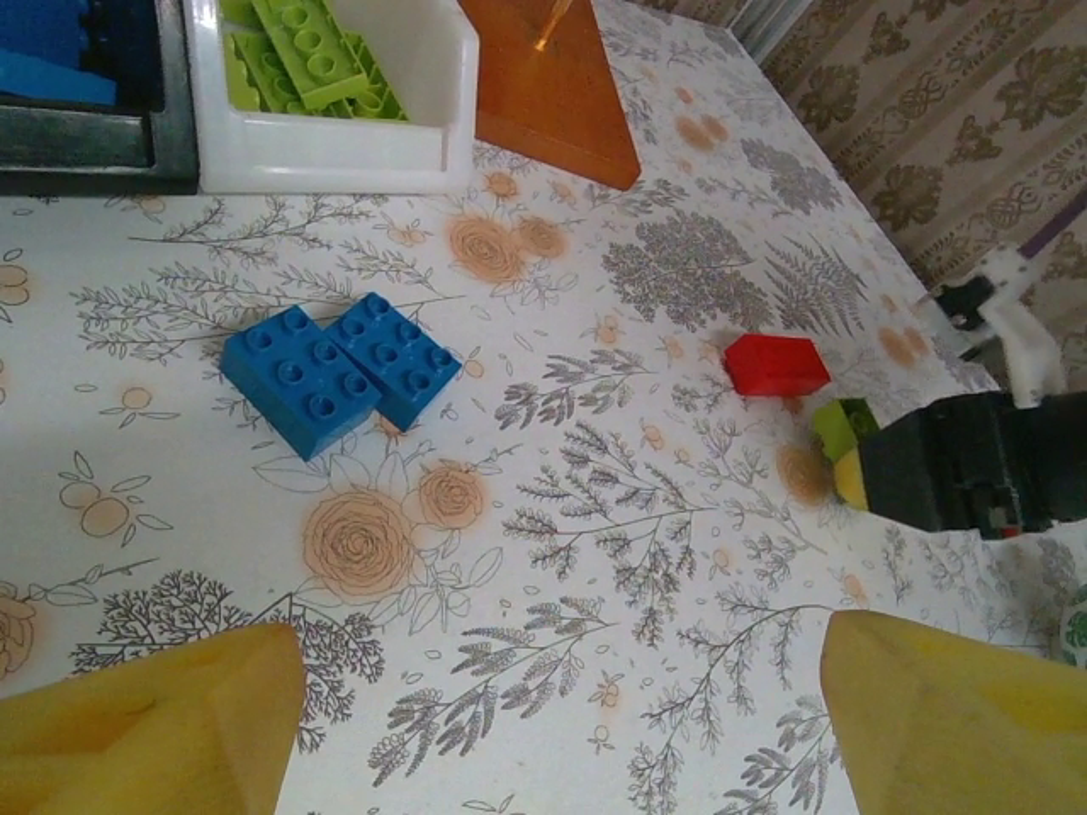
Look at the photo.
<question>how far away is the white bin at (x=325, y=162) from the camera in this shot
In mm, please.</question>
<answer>The depth is 268mm.</answer>
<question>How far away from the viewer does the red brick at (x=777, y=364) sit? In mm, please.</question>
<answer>Depth: 386mm.</answer>
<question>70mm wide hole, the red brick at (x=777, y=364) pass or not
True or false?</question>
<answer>true</answer>
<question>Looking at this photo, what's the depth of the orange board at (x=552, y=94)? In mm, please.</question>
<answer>Its depth is about 422mm.</answer>
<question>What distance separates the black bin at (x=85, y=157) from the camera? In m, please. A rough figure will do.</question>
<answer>Close to 0.22m.</answer>
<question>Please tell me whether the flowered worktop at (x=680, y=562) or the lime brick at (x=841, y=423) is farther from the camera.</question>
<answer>My answer is the lime brick.</answer>
